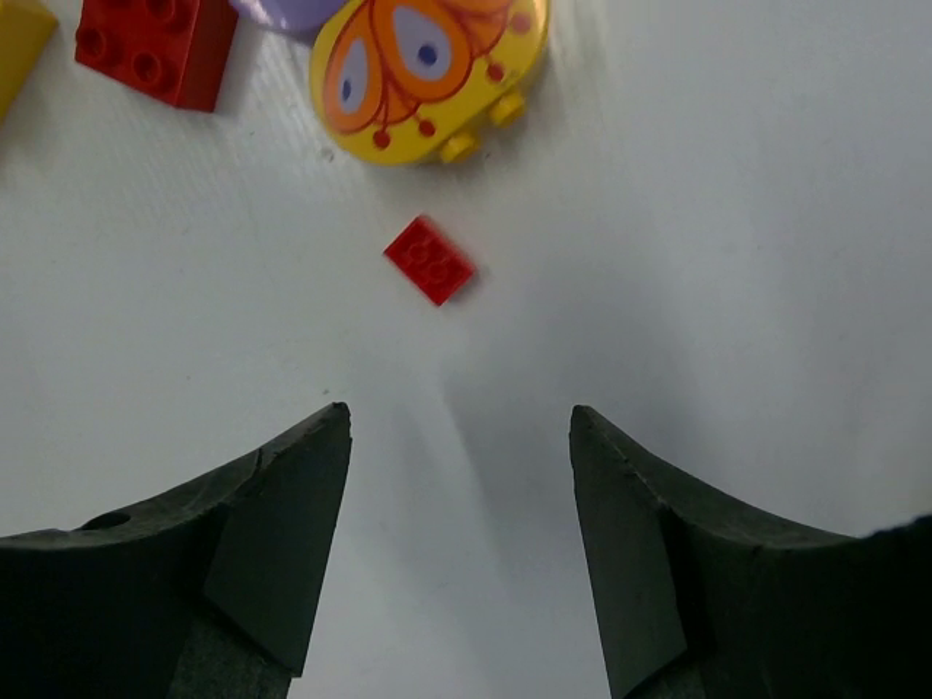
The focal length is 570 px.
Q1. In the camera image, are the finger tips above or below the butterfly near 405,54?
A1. Below

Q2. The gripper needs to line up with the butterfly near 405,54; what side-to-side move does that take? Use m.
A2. Left 0.012 metres

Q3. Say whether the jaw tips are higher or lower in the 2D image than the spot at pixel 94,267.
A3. Lower

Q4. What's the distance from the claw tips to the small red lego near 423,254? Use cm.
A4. 5.4 centimetres

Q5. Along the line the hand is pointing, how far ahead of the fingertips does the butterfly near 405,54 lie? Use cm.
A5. 5.9 centimetres

